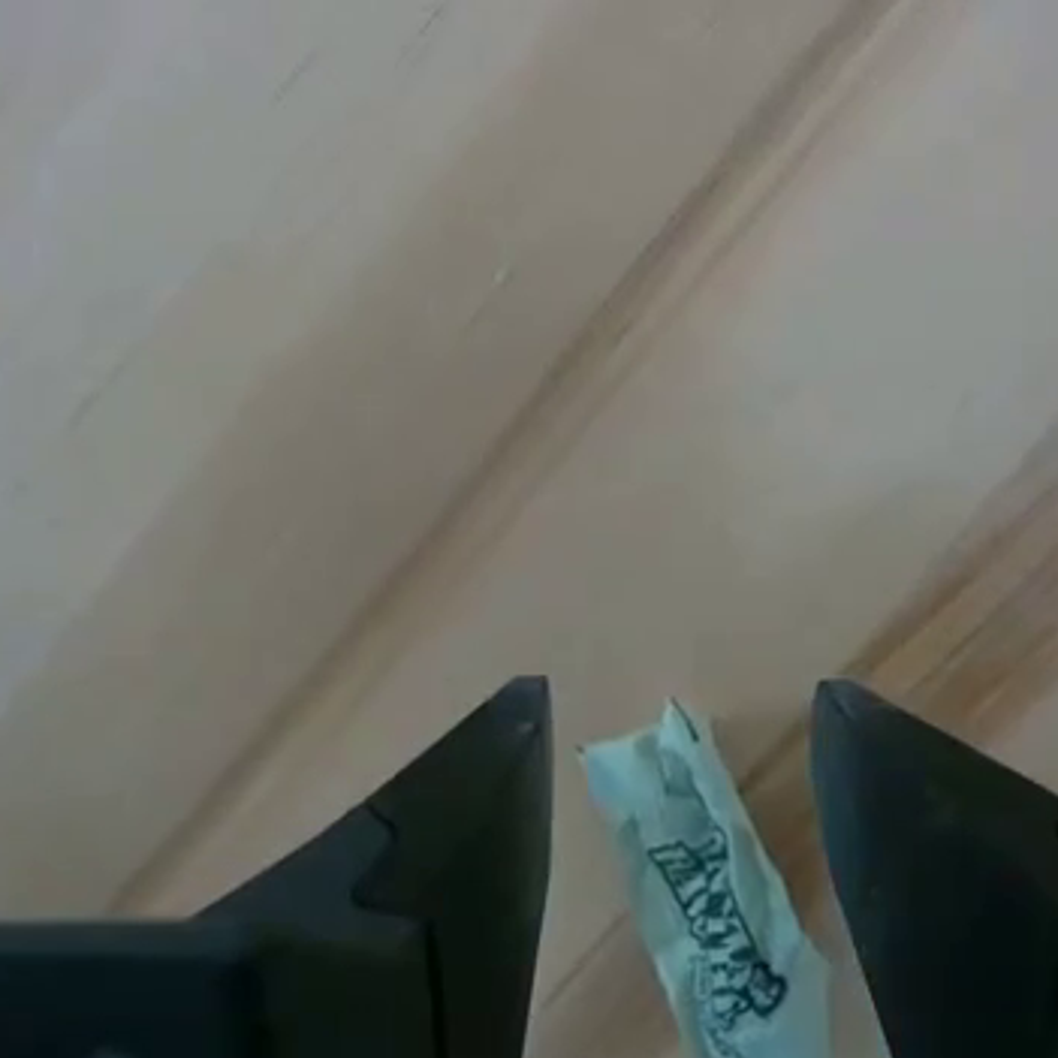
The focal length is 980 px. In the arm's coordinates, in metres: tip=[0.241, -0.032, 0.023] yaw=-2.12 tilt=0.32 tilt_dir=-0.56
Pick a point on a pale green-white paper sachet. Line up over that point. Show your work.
Pale green-white paper sachet: at (700, 887)
Going straight down, the gripper lands at: (670, 687)
Offset right in the picture ≈ 0.003 m
Offset up in the picture ≈ -0.025 m
Picture right, in the arm's axes = (cos(yaw), sin(yaw)) = (cos(-2.12), sin(-2.12)) = (-0.522, -0.853)
Picture up, in the arm's axes = (-sin(yaw), cos(yaw)) = (0.853, -0.522)
Move = offset right × picture right + offset up × picture up = 0.003 × (-0.522, -0.853) + (-0.025) × (0.853, -0.522) = (-0.023, 0.010) m
New position = tip + move = (0.241, -0.032) + (-0.023, 0.010) = (0.218, -0.022) m
Length of the move = √((-0.023)² + 0.010²) = 0.025 m
Lined up to begin with (within 0.02 m)? 0.025 ≥ 0.02, so no
